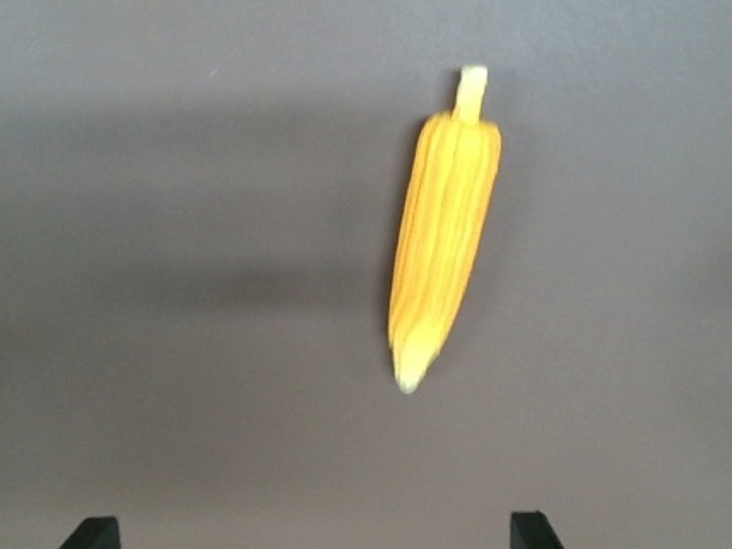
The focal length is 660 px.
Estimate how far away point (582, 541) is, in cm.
50.4
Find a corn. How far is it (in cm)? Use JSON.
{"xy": [445, 245], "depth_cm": 39.1}
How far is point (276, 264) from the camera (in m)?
0.45
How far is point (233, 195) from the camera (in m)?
0.43
